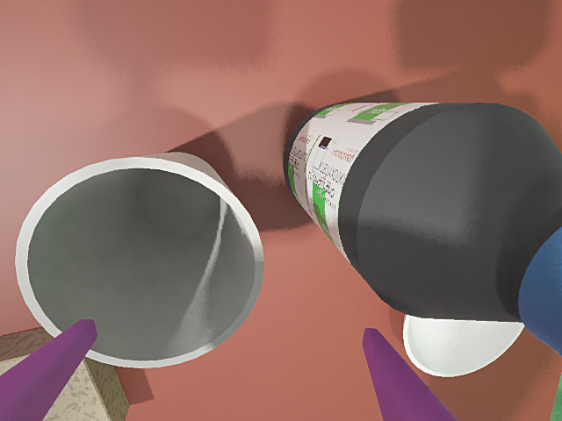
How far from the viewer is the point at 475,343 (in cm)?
25.0

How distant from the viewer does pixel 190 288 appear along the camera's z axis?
146 mm

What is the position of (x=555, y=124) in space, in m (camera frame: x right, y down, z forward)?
(0.183, -0.058, 0.219)

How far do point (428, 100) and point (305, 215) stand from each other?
0.101 meters

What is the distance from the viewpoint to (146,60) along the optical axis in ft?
0.538

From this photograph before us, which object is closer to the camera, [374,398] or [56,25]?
[56,25]

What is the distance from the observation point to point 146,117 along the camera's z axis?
0.172m

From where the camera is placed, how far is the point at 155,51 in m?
0.164

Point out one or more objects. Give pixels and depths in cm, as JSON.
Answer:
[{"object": "bottle", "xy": [439, 207], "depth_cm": 7.7}, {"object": "cup", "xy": [141, 259], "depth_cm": 15.8}]

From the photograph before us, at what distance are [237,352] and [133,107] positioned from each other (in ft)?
0.551

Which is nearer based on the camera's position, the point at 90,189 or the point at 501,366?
the point at 90,189

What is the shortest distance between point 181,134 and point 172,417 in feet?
0.647

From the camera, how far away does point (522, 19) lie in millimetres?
193

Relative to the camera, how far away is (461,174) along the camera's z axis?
0.076 m

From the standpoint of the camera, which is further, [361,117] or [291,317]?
[291,317]

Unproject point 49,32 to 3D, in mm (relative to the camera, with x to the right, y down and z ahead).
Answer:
(-108, -83, 153)

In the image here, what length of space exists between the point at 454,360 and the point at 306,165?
20.4 cm

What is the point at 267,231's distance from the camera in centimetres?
20.4
